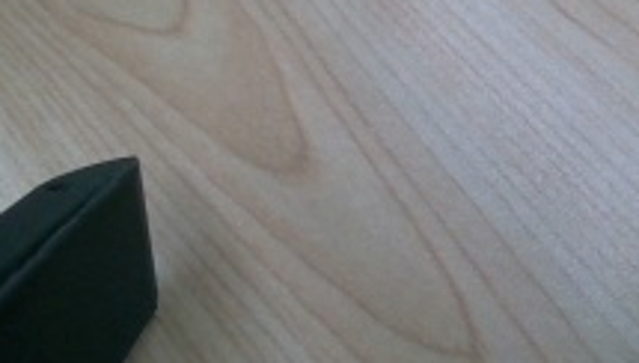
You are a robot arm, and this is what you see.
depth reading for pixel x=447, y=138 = 12 centimetres.
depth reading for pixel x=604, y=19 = 13 centimetres.
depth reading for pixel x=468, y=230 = 12 centimetres.
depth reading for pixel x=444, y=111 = 13 centimetres.
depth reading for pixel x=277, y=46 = 14 centimetres.
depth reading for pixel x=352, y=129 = 13 centimetres.
